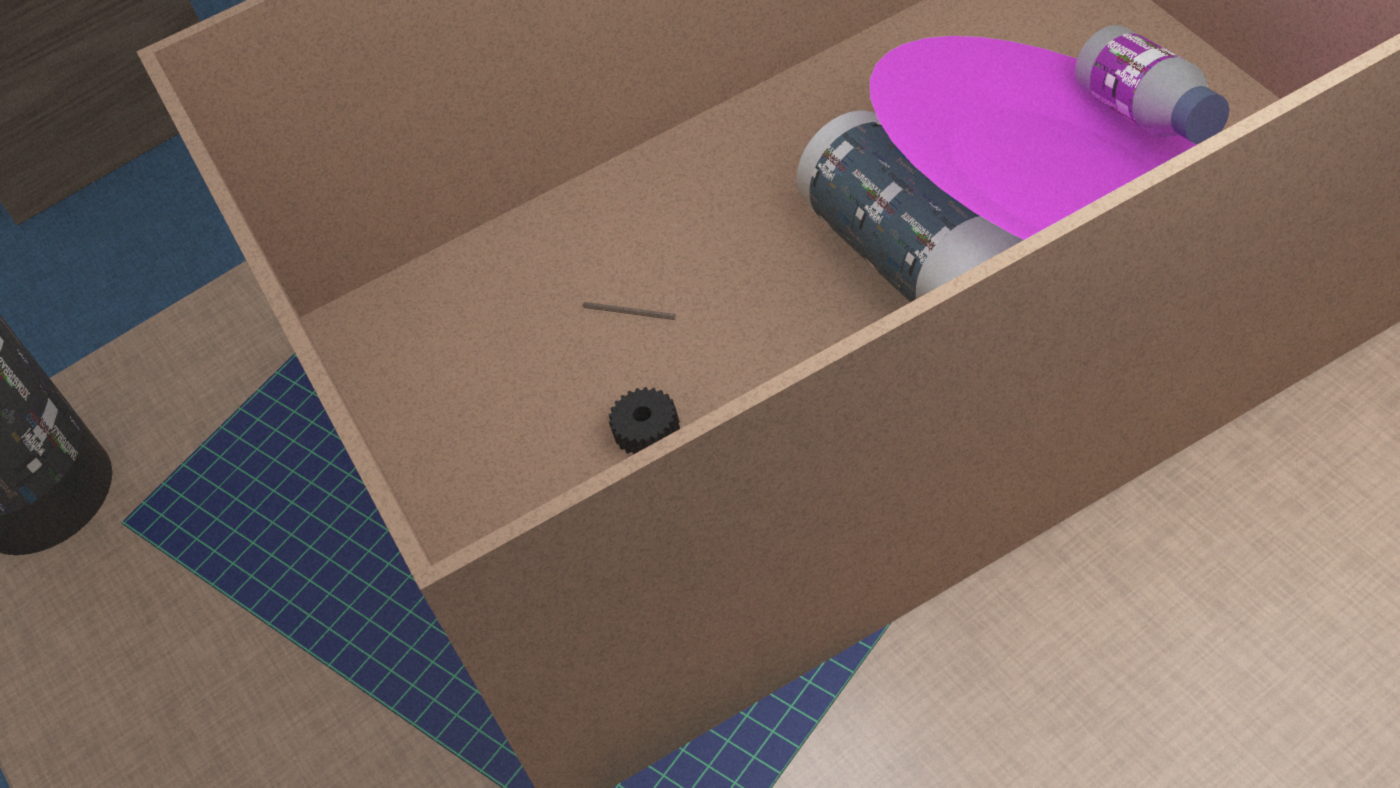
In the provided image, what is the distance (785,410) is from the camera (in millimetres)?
658

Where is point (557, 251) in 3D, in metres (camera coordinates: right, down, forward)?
(-0.090, -0.090, 1.021)

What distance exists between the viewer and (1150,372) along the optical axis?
78.6 cm

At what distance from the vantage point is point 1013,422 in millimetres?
753

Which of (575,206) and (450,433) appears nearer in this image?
(450,433)

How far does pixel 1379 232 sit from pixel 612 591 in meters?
0.429

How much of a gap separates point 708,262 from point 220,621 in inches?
13.95

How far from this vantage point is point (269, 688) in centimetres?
86.5

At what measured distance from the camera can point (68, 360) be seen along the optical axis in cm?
207.3

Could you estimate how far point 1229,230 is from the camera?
0.736 m

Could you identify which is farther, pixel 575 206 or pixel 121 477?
pixel 575 206

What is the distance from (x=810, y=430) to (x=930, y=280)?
0.221 meters

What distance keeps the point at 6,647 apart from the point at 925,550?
518 millimetres

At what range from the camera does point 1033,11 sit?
1085 mm

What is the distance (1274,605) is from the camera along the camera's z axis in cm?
79.8

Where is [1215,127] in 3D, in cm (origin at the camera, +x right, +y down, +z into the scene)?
(29.3, -15.1, 91.9)

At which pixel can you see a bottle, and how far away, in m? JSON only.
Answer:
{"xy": [1150, 85], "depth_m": 0.923}
